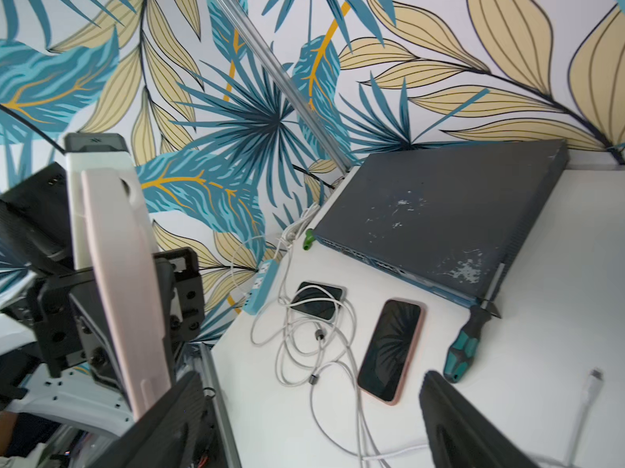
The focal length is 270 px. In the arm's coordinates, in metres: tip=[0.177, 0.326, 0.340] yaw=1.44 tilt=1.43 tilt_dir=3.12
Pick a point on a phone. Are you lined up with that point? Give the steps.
Phone: pixel (399, 324)
Going straight down, the gripper lands: below the picture
Gap right in the picture ≈ -0.047 m
Gap up in the picture ≈ 0.225 m
Picture right, in the arm's axes = (cos(yaw), sin(yaw)) = (cos(1.44), sin(1.44)) = (0.130, 0.991)
Picture up, in the arm's axes = (-sin(yaw), cos(yaw)) = (-0.991, 0.130)
Move = gap right × picture right + gap up × picture up = -0.047 × (0.130, 0.991) + 0.225 × (-0.991, 0.130) = (-0.229, -0.017) m
New position = tip + move = (0.177, 0.326) + (-0.229, -0.017) = (-0.052, 0.309) m
Length of the move = √((-0.229)² + (-0.017)²) = 0.230 m
Lined up (within 0.02 m)? 0.230 ≥ 0.02, so no
